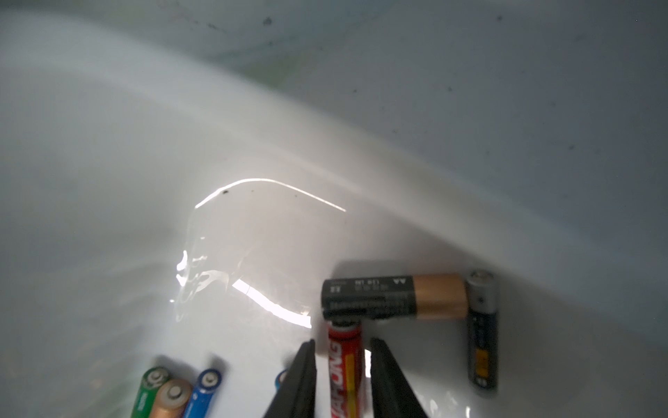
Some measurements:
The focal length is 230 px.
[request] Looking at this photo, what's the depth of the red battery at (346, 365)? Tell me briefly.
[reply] About 8.5 centimeters.
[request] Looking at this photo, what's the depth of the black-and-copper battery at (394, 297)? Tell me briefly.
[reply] About 8.2 centimeters.
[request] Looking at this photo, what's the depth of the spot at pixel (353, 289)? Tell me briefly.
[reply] About 8.6 centimeters.
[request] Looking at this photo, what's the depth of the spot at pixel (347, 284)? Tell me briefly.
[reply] About 8.7 centimeters.
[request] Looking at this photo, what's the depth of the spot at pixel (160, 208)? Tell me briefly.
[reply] About 9.7 centimeters.
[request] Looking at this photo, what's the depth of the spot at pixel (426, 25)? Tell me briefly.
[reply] About 7.8 centimeters.
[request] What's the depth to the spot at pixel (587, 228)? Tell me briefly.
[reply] It's 7.9 centimeters away.
